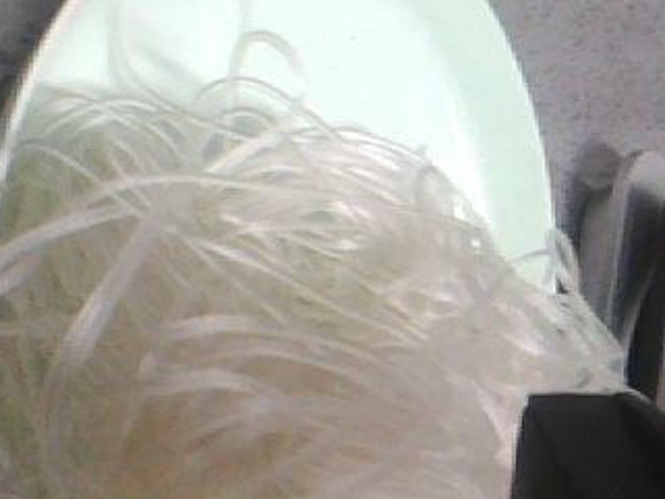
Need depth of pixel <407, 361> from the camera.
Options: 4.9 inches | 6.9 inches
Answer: 6.9 inches
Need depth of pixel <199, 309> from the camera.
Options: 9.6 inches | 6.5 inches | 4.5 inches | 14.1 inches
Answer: 6.5 inches
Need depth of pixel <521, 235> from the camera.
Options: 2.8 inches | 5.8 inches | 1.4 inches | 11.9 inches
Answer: 11.9 inches
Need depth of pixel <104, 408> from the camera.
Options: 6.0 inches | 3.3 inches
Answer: 6.0 inches
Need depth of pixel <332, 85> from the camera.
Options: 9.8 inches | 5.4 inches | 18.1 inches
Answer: 9.8 inches
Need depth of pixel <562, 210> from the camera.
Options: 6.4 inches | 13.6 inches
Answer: 13.6 inches
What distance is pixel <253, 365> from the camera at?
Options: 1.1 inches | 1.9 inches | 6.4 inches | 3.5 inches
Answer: 6.4 inches
